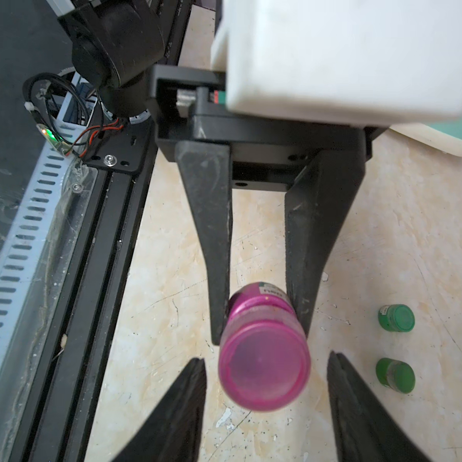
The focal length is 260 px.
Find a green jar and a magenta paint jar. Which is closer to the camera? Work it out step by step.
Green jar: at (396, 318), depth ≈ 34.5 cm
Magenta paint jar: at (265, 355), depth ≈ 9.4 cm
Comparison: 9.4 < 34.5
Closer to the camera: magenta paint jar
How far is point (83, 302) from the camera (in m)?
0.295
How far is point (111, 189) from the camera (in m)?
0.342
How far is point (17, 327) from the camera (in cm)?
27.1
